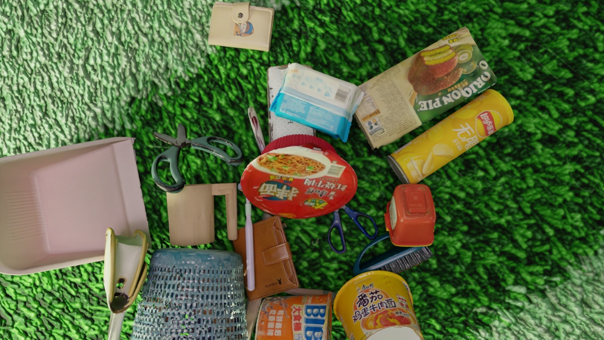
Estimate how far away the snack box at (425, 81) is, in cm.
76.5
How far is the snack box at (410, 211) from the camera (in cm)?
73.1
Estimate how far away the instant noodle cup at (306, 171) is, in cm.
73.0
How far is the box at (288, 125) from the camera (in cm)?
78.0
